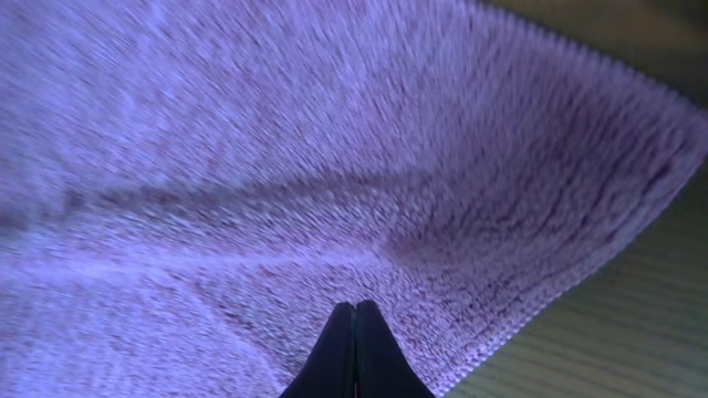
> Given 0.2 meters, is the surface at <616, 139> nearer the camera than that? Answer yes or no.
Yes
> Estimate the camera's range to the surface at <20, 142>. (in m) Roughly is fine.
0.15 meters
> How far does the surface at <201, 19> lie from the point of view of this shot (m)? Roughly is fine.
0.12 meters
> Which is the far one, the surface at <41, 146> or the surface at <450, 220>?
The surface at <41, 146>
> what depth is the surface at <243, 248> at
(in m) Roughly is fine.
0.13 meters
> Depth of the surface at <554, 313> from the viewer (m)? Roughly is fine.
0.11 meters
